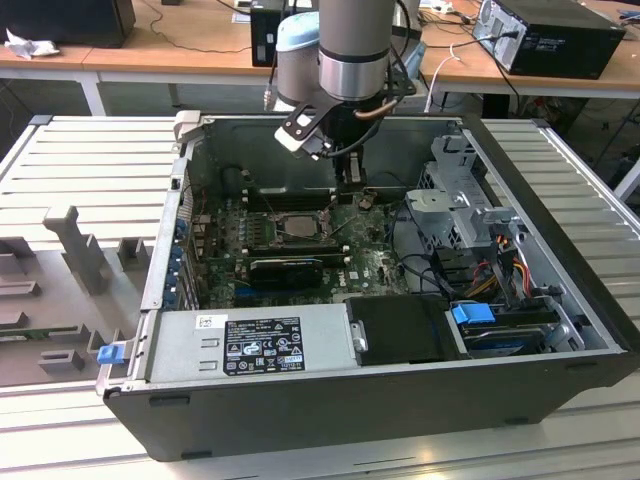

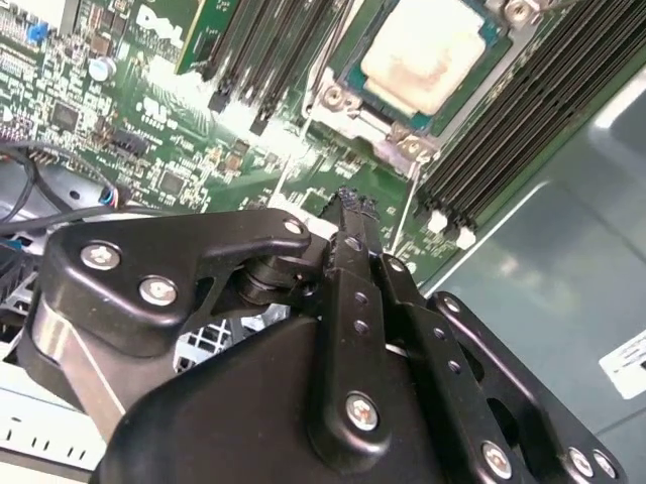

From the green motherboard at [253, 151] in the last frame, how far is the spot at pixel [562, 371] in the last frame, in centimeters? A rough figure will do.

Approx. 17 centimeters

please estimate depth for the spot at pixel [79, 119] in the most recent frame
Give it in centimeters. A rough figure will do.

Approx. 20 centimeters

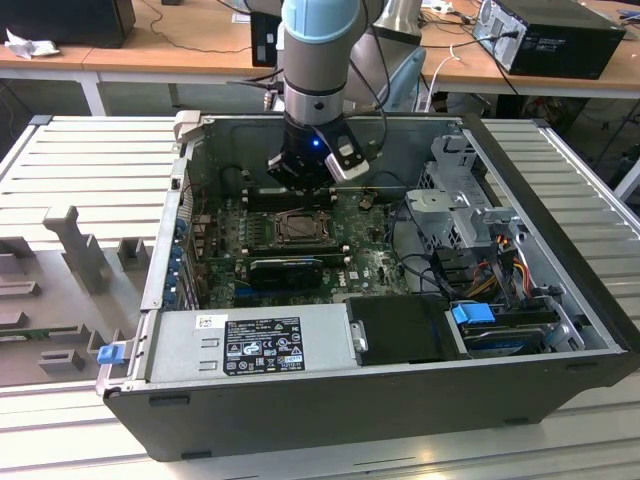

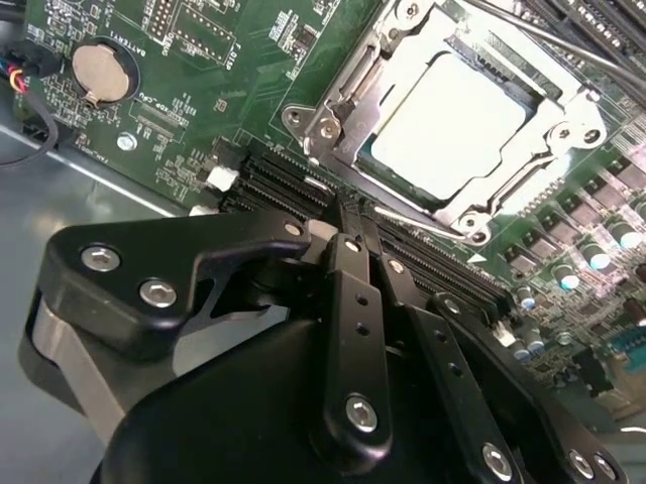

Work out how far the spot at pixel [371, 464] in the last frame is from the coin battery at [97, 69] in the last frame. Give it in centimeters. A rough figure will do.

Approx. 15 centimeters

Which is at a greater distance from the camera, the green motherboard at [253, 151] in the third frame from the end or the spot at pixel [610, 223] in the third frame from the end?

The green motherboard at [253, 151] in the third frame from the end

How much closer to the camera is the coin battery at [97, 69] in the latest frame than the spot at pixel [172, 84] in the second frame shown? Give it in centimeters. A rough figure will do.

5 centimeters

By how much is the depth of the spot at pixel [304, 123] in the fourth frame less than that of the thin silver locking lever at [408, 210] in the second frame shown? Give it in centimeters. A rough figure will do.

8 centimeters

